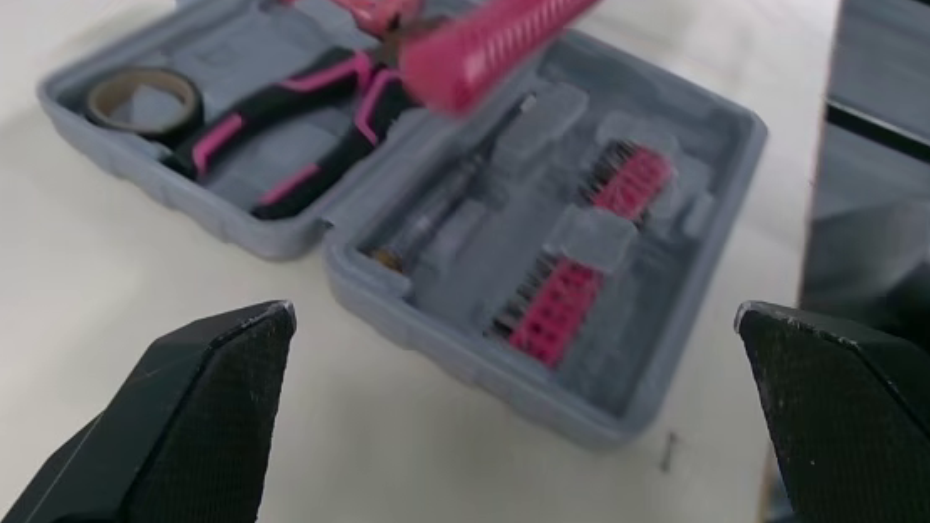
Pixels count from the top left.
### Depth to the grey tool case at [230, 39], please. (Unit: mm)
It's roughly 293 mm from the lens.

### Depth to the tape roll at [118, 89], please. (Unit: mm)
It's roughly 258 mm from the lens.

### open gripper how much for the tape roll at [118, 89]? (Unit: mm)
Just about 45 mm.

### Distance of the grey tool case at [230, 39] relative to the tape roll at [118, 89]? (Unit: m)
About 0.057 m, straight-line.

